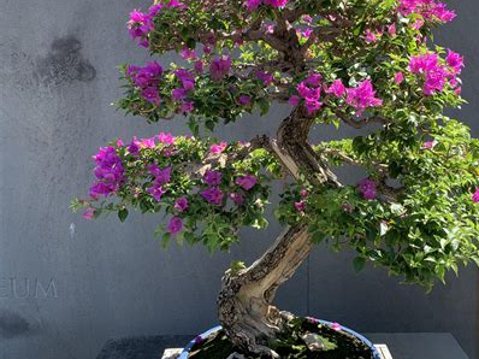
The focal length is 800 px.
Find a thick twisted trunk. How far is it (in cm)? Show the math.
Location: (278, 258)
Opposite edges: (242, 349), (309, 116)
Apparent span = √((309 - 242)² + (349 - 116)²) = 242 px
Physical span ≈ 60.8 cm
Distance from the camera = focal length × physical span / apparent span = 800 × 60.8 / 242 = 201.0 cm
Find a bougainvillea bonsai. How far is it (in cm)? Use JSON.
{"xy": [321, 71], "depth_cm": 173.4}
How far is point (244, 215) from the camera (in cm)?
179.4
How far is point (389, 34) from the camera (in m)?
1.730
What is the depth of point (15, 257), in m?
2.747
